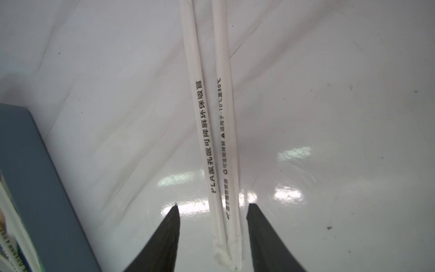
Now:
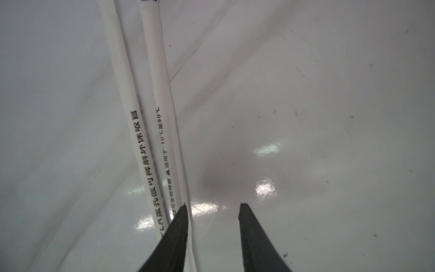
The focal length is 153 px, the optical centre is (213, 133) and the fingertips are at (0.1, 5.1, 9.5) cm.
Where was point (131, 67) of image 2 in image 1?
[199, 45]
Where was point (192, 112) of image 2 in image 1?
[248, 83]
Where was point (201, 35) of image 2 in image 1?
[262, 15]
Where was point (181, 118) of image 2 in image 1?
[237, 89]
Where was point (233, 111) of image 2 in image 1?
[286, 84]
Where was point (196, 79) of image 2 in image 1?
[254, 54]
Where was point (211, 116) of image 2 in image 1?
[265, 88]
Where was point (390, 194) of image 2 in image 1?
out of view
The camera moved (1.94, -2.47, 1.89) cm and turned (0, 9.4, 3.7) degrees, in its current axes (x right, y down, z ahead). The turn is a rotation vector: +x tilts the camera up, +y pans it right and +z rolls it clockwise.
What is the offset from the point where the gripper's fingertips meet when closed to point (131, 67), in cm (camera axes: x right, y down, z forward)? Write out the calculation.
Same point in image 1: (199, 45)
Lens distortion: small
Without the rotation = (199, 45) rotated by (0, -9.4, -3.7) degrees = (167, 44)
Shift in x = 167 − 131 = 36 px
Pixels from centre = 167 − 213 = -46 px
Depth = (focal length × move right − pixels from centre × move ahead) ÷ shift = (153 × 1.94 − (-46) × 1.89) ÷ 36 = (296.82 − (-86.94)) ÷ 36 = 383.76 ÷ 36 = 10.7 cm
Right of the camera ≈ -5.7 cm
Down from the camera ≈ -4.3 cm
From the fingertips = (right, down, depth) − fingertips = (-5.7, -4.3, 10.7) − (0.1, 5.1, 9.5) = (-5.8, -9.4, 1.2) cm
Between the fingers? no
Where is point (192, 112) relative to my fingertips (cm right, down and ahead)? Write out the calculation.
Same point in image 1: (248, 83)
Lens distortion: small
Without the rotation = (248, 83) rotated by (0, -9.4, -3.7) degrees = (219, 83)
Shift in y = 83 − 112 = -29 px
Pixels from centre = 83 − 133 = -50 px
Depth = (focal length × move down − pixels from centre × move ahead) ÷ shift = (153 × (-2.47) − (-50) × 1.89) ÷ (-29) = (-377.91 − (-94.5)) ÷ (-29) = -283.41 ÷ (-29) = 9.8 cm
Right of the camera ≈ -1.3 cm
Down from the camera ≈ -1.2 cm
From the fingertips = (right, down, depth) − fingertips = (-1.3, -1.2, 9.8) − (0.1, 5.1, 9.5) = (-1.4, -6.3, 0.3) cm
Between the fingers? no
